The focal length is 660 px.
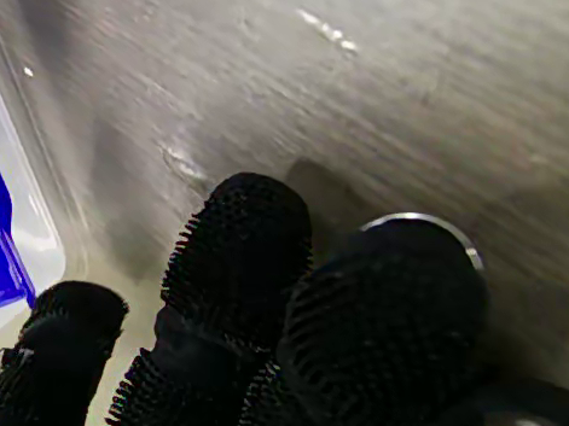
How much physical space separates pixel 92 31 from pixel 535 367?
84mm

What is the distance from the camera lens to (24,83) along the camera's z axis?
0.472 ft

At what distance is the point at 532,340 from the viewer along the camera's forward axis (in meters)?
0.09

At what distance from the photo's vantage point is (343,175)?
0.313 feet

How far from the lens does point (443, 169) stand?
85 millimetres

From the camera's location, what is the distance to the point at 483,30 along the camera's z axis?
73 millimetres

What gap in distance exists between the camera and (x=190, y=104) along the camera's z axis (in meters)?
0.11

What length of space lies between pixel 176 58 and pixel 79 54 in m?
0.03

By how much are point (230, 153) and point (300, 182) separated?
1.4 cm

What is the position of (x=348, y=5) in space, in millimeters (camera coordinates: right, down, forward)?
(6, -23, 81)

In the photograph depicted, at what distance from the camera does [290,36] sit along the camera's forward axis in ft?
0.29

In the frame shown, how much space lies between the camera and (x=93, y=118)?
132 millimetres

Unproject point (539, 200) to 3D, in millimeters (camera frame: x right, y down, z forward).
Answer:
(25, -1, 80)

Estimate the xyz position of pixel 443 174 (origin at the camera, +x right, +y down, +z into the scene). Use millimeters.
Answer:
(17, -4, 86)

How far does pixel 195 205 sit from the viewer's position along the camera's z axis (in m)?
0.12
